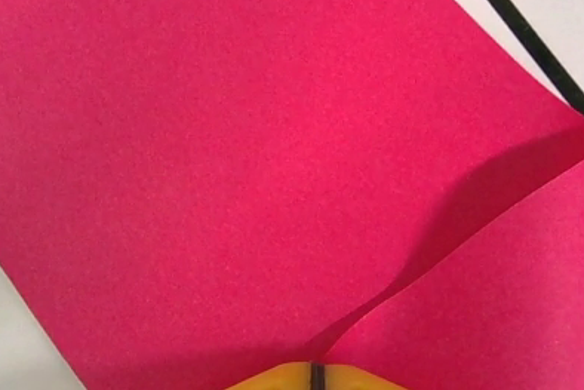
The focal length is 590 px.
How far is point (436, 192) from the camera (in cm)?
10.5
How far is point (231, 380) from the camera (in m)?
0.097
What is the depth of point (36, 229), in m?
0.103
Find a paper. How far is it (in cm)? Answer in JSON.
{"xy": [239, 150], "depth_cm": 10.7}
